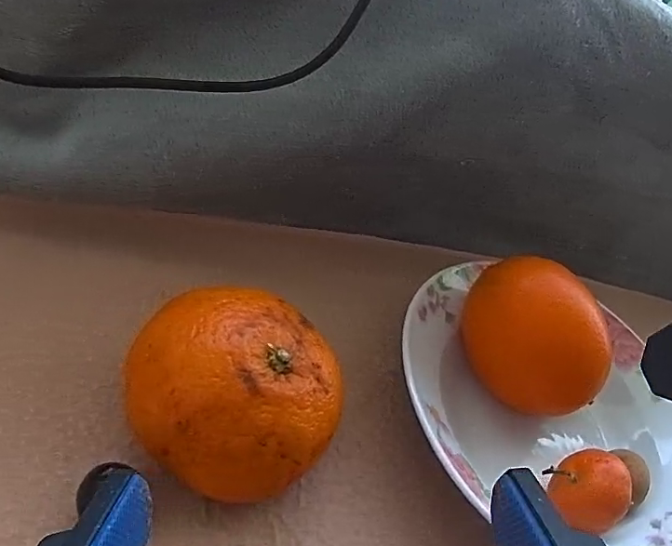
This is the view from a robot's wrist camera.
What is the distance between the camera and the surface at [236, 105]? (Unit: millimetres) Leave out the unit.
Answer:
222
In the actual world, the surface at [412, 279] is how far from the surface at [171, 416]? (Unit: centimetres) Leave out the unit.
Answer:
16.5
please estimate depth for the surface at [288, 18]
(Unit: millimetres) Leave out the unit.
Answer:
209
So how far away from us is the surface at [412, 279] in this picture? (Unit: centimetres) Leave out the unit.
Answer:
29.1
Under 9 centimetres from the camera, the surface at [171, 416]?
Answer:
Nope.
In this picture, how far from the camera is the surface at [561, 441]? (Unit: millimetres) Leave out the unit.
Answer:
252
